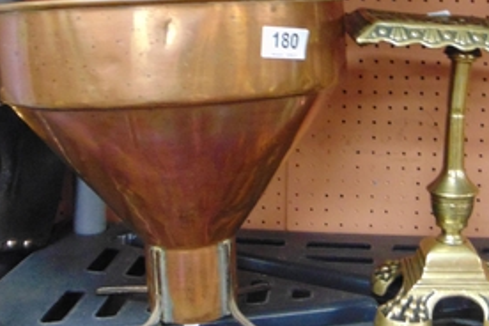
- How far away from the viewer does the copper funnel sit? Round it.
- 67 cm
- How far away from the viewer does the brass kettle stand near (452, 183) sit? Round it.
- 80 cm
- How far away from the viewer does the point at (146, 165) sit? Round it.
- 69 cm
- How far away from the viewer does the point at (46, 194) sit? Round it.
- 96 cm
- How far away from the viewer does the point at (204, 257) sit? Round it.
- 75 cm
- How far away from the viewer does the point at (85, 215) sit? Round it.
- 99 cm
